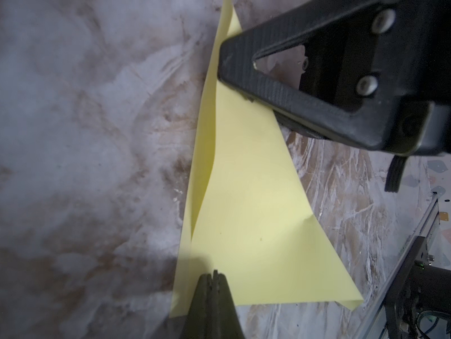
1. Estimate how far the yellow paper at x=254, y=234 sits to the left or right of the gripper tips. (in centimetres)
2.4 cm right
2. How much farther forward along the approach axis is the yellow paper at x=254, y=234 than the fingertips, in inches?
0.8 in
